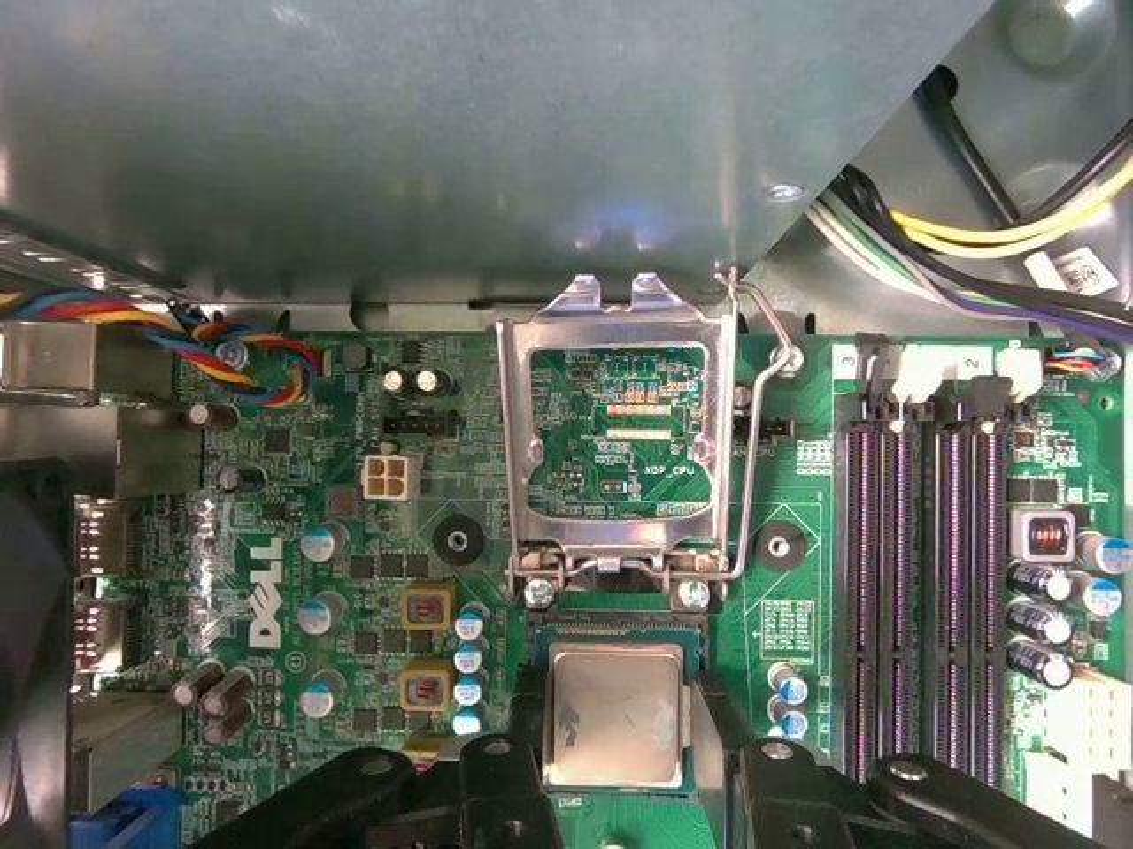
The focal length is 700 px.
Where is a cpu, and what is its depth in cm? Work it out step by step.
Pixel: (615, 706)
Edges: (616, 644), (616, 787)
Span in pixels = 787 - 644 = 143 px
Real span ~ 3.3 cm
Distance = focal length * real span / span in pixels = 700 * 3.3 / 143 = 16.2 cm
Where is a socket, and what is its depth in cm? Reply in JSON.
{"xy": [611, 625], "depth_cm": 15.9}
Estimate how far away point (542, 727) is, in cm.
12.6
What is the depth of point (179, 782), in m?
0.165
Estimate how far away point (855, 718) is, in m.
0.157
